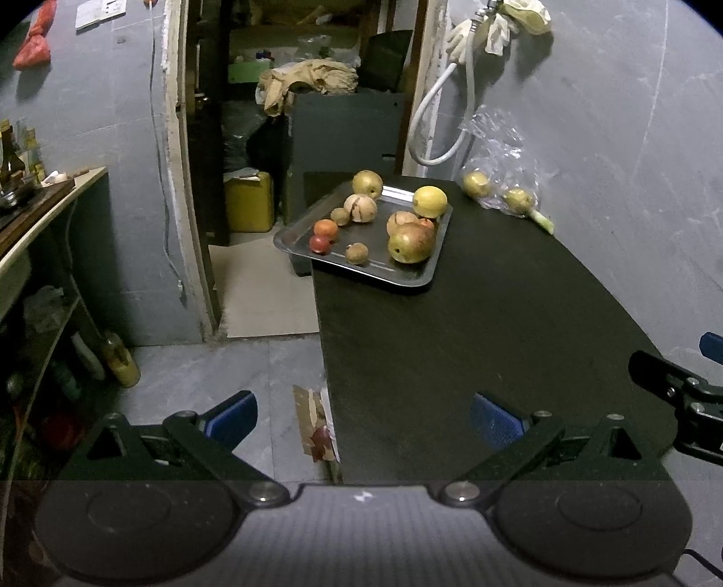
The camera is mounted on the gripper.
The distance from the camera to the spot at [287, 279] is 1.594 metres.
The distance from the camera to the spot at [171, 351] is 1.189 metres.
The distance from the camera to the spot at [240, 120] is 1.526 metres.
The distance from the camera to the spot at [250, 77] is 1.506 metres.
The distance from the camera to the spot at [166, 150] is 0.751 metres.
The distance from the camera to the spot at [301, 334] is 1.336 metres.
